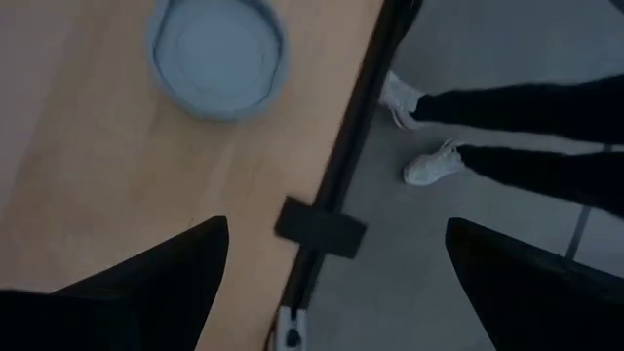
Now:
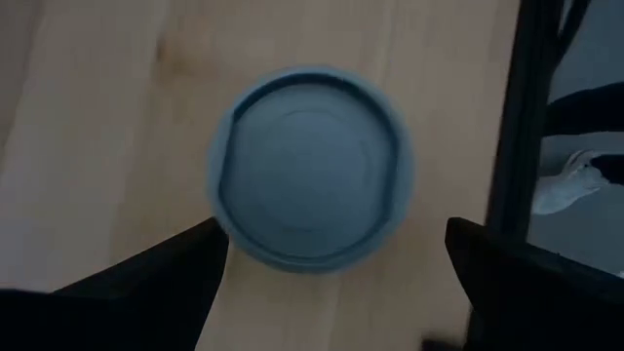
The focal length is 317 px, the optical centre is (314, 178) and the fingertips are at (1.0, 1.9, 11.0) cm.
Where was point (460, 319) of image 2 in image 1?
[314, 185]
